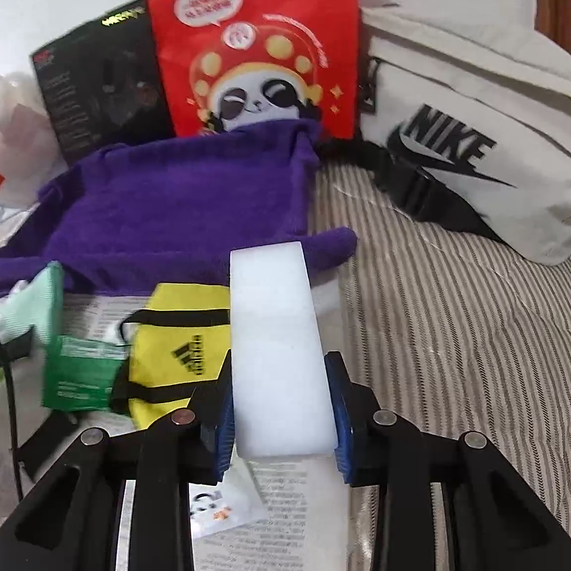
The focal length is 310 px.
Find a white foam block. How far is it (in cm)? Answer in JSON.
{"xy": [282, 393], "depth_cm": 9.2}
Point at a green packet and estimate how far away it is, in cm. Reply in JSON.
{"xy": [80, 368], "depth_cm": 16.8}
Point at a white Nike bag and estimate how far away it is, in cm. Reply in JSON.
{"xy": [493, 109], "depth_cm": 18.1}
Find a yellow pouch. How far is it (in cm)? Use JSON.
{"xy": [182, 337], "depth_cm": 17.0}
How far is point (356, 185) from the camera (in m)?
0.304
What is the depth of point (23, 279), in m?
0.223
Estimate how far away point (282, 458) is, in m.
0.084
